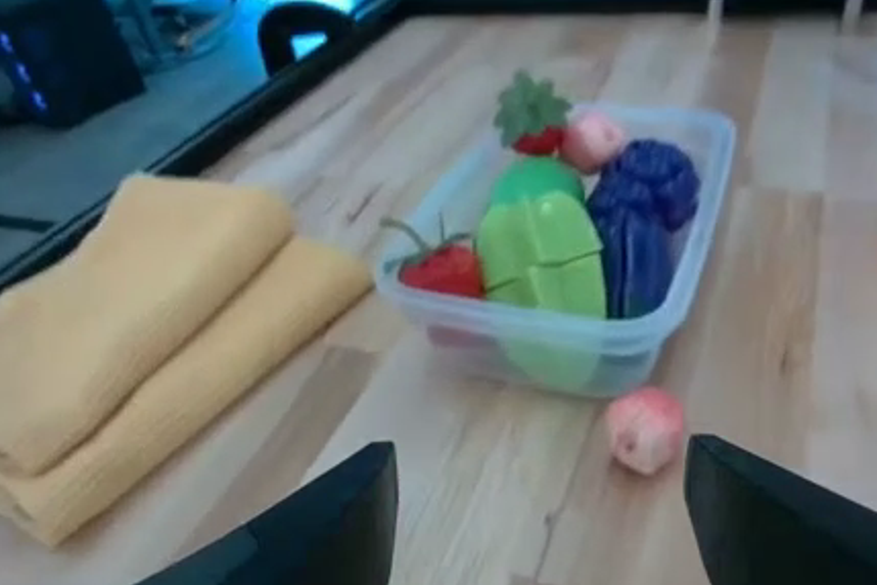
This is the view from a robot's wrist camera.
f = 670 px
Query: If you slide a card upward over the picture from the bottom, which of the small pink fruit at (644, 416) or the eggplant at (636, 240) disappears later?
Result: the eggplant
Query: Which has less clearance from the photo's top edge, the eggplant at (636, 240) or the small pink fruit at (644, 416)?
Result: the eggplant
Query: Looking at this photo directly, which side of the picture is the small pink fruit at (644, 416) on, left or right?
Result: right
